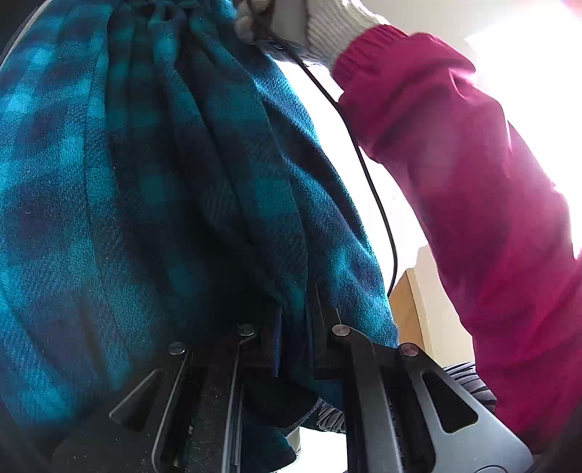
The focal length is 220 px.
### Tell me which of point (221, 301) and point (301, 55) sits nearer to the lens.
point (221, 301)

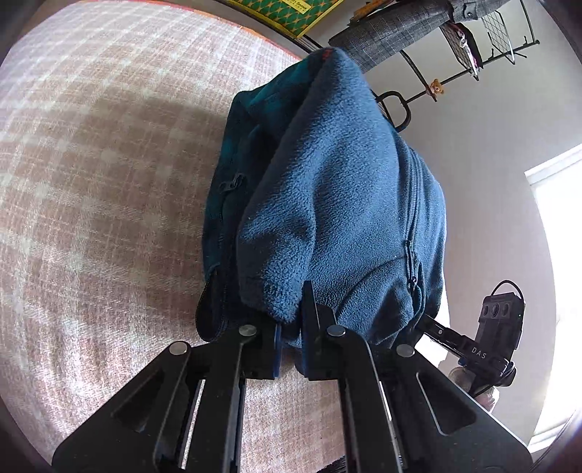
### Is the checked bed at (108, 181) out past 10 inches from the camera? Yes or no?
no

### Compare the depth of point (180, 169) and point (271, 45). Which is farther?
point (271, 45)

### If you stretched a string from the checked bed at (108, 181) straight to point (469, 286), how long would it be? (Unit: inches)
51.9 inches

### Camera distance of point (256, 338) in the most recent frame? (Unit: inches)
2.9 inches

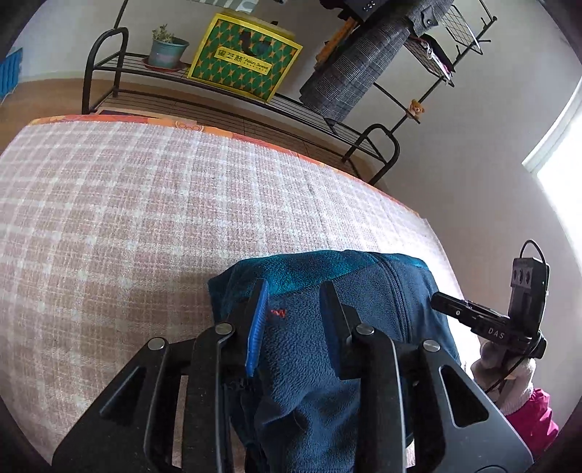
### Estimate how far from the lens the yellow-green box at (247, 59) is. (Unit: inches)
22.9 inches

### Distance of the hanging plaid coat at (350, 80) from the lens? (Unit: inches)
24.1 inches

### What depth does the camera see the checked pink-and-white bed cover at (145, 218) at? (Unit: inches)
7.9 inches

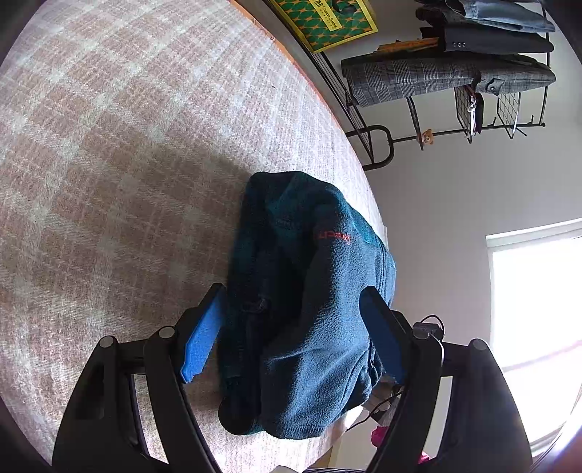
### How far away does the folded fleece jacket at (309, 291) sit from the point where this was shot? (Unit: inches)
4.8 inches

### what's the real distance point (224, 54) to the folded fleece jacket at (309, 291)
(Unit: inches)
9.1 inches

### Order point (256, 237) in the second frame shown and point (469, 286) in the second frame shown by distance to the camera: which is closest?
point (256, 237) in the second frame shown

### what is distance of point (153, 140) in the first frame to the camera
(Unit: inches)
3.6 inches

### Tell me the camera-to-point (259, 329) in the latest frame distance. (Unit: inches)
5.2 inches

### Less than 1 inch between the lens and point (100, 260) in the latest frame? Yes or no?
no

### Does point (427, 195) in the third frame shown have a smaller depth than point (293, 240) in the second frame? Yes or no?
no

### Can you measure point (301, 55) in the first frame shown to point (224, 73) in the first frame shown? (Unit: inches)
2.8 inches

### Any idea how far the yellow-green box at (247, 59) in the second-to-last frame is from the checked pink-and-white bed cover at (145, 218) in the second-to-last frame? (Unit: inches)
26.9 inches

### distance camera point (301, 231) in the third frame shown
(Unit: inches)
12.0 inches

